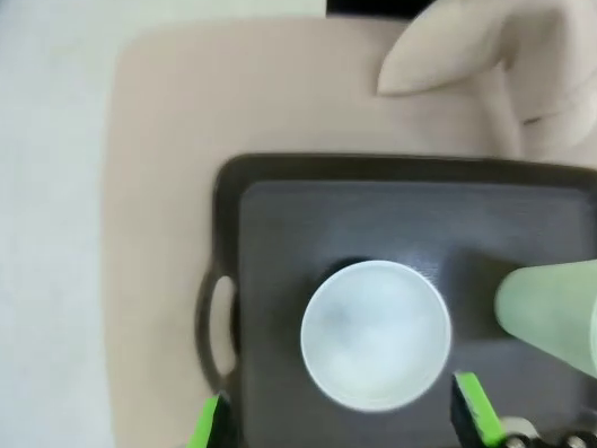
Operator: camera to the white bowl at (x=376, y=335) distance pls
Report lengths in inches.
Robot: Around 13.4 in
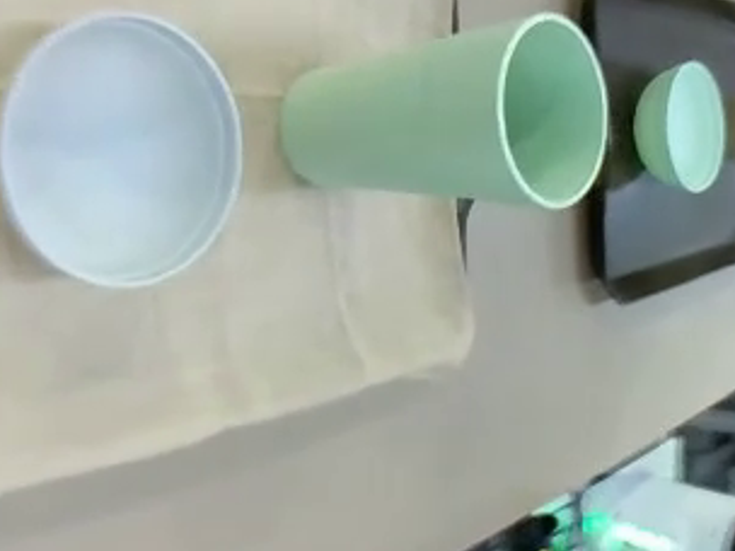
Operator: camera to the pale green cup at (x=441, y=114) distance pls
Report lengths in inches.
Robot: Around 15.4 in
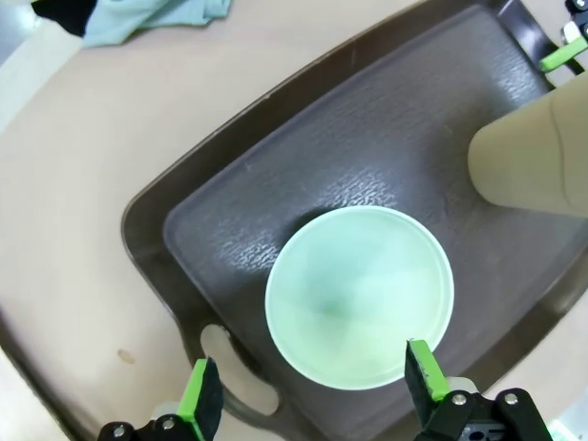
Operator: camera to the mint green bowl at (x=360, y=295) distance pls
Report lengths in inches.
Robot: Around 8.8 in
